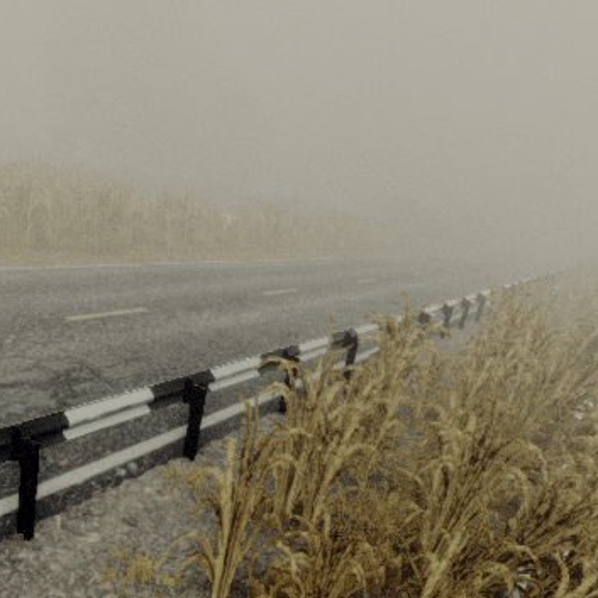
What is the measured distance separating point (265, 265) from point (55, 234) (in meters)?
6.79

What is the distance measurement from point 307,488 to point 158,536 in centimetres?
146

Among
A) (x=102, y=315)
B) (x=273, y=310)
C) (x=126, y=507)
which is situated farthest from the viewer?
(x=273, y=310)

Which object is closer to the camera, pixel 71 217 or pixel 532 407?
pixel 532 407

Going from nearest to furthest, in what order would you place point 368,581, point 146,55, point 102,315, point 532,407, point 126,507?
1. point 368,581
2. point 126,507
3. point 532,407
4. point 102,315
5. point 146,55

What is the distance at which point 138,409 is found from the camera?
17.8 ft

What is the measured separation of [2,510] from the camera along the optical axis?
4332mm

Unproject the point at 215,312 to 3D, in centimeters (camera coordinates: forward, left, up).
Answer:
(1133, 175, -32)

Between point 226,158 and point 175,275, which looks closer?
point 175,275

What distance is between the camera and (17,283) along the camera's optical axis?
34.5 ft

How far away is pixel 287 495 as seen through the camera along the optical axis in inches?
205

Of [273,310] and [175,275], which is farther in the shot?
[175,275]

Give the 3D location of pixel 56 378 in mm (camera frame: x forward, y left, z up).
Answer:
(6766, 3086, -1030)

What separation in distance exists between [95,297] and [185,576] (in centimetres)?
739

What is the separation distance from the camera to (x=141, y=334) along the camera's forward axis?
901 cm

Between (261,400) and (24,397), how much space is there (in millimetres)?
3082

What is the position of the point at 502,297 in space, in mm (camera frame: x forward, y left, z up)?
(13079, -4829, -12)

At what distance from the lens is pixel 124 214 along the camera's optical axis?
1716cm
